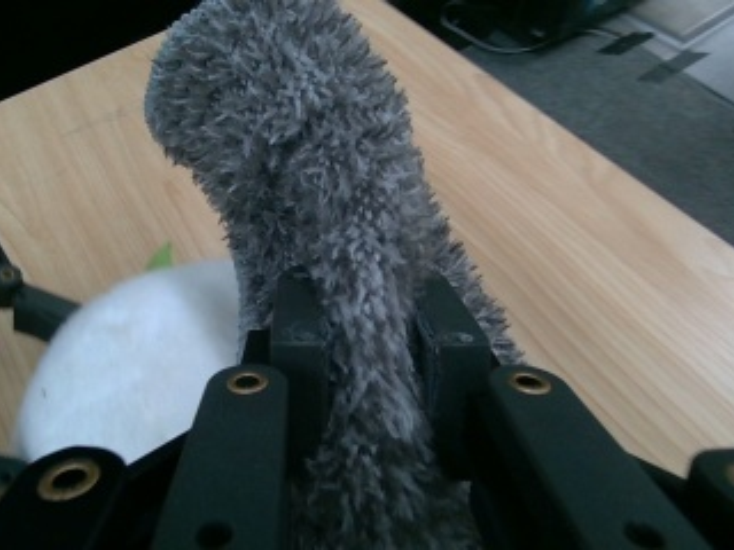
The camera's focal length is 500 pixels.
How far is it from point x=618, y=507 over to point x=262, y=278, in mm?
Answer:
It comes to 73 mm.
How far does point x=604, y=383 lie from the point of view of this shot, in mm?
Answer:
268 mm from the camera.
Say the depth of point x=262, y=278. [mm]
Answer:
It's 103 mm away.
